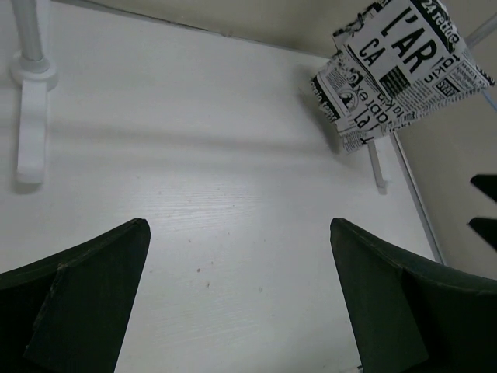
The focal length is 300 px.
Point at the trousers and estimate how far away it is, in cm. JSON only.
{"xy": [396, 70], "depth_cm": 53.6}
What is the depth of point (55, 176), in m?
0.42
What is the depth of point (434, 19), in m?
0.47
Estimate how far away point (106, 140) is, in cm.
47.2
